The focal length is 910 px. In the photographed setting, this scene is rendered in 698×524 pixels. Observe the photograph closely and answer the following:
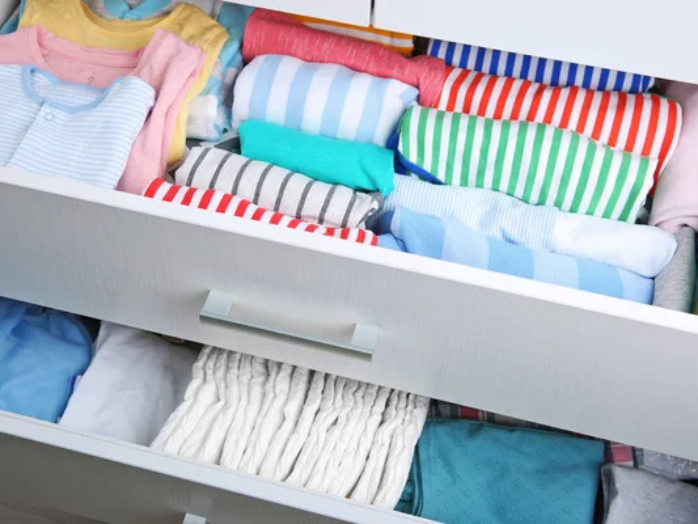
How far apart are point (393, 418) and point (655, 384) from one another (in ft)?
0.90

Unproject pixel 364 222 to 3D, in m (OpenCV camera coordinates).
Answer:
(0.02, -0.04, 1.01)

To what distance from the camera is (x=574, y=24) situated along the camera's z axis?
913 mm

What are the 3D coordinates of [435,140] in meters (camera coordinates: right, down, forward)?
(0.10, -0.14, 1.03)

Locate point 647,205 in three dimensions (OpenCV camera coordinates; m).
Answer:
(0.34, -0.07, 1.06)

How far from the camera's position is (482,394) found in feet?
3.00

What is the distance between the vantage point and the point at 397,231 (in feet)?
3.23

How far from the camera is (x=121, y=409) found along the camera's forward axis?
99 centimetres

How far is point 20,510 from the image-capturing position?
1.02 meters

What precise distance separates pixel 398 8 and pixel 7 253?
1.54 ft

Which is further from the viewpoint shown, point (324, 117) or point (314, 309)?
point (324, 117)

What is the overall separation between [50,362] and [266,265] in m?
0.34

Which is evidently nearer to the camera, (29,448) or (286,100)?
(29,448)

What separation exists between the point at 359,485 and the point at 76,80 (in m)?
0.59

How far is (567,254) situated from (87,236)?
497 mm

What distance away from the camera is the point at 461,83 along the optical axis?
1.09m

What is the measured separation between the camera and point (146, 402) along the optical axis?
1.00 meters

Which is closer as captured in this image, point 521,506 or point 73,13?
point 521,506

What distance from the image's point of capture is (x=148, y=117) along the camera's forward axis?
3.44 feet

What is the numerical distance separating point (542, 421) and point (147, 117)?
553 millimetres

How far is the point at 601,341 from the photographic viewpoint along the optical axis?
78cm
